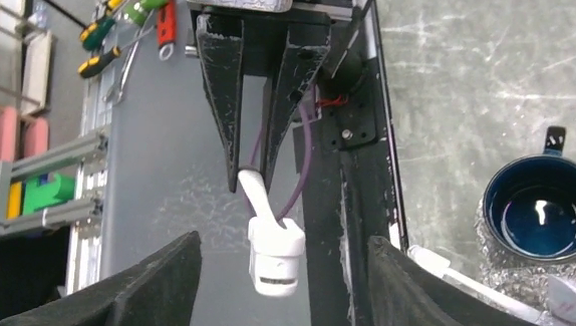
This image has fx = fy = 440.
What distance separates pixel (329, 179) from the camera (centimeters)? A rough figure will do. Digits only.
55
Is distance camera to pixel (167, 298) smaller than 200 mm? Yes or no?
yes
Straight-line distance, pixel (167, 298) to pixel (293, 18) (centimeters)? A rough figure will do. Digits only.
15
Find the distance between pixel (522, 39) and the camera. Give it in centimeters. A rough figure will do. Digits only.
48
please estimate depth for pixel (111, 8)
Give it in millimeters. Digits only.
894
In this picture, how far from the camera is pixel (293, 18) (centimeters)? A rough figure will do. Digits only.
21
